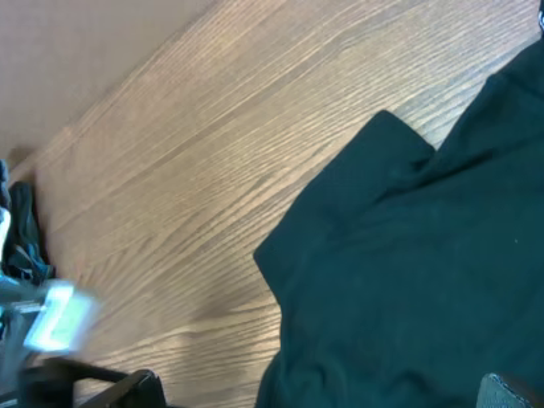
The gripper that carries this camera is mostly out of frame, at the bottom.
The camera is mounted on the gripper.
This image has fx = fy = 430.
In the direction the fingers point, how far is the black fabric located at (524, 253) ahead of the jaws in centimeters?
19.7 cm
Is the black fabric located at (524, 253) positioned to the left or right of the gripper in this frame?
Right
